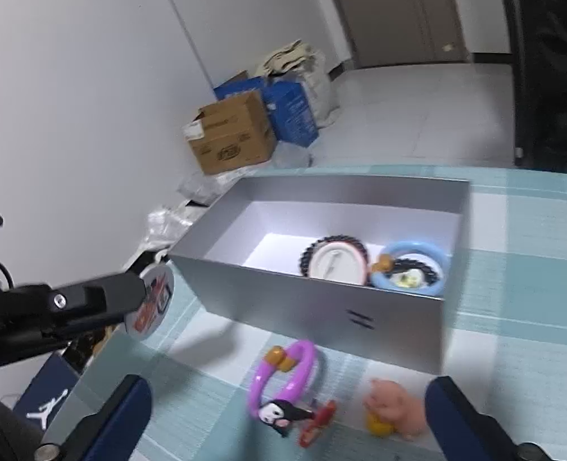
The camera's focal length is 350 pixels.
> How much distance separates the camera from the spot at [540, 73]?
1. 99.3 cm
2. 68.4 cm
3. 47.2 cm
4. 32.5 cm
4
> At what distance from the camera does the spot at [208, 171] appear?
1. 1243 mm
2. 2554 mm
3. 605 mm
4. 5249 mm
1
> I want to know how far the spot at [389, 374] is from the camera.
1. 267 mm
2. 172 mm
2
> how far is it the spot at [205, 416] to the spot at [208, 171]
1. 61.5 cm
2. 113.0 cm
2
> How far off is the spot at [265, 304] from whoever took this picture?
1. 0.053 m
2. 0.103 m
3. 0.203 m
3
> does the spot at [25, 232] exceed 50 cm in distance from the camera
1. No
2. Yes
2
